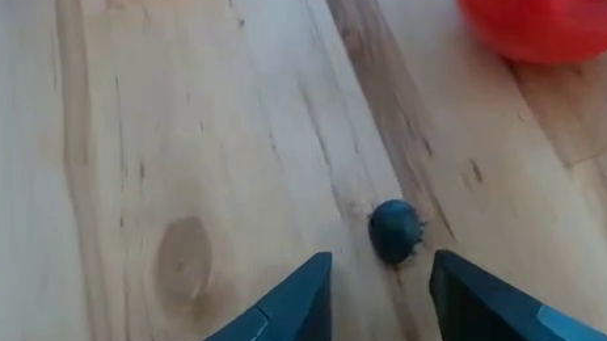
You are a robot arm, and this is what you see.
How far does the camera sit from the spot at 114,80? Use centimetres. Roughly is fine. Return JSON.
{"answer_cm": 16}
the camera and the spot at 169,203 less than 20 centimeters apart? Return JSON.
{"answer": true}
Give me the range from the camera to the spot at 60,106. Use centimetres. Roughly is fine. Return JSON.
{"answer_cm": 16}
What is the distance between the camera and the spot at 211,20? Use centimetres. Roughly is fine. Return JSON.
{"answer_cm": 16}
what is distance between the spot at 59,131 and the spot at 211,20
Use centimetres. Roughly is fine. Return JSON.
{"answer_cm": 6}
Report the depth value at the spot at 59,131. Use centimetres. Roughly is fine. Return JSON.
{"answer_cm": 15}
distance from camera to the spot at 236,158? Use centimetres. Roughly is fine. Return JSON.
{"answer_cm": 13}
